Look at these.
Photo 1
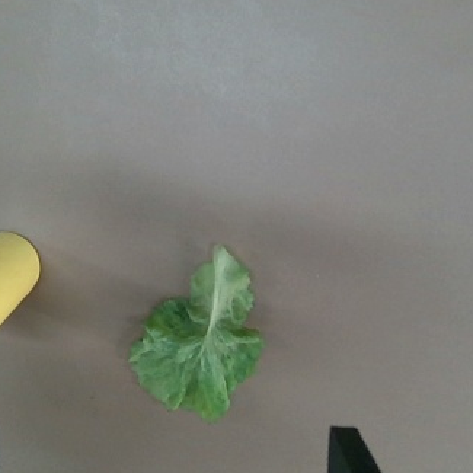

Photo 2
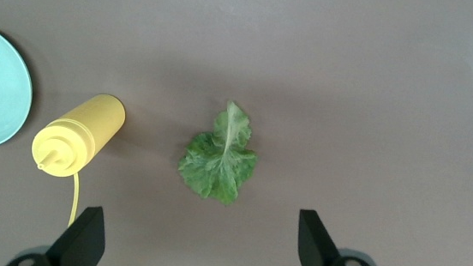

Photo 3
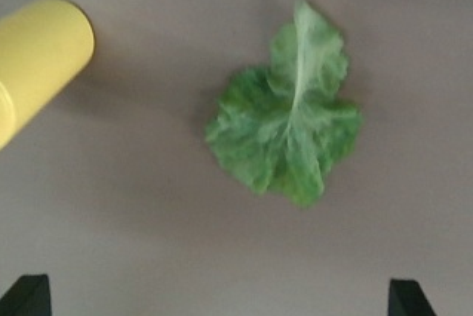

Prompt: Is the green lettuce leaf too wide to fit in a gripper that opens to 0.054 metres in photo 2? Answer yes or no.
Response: Yes.

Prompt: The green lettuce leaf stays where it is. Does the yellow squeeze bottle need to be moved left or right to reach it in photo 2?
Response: Right.

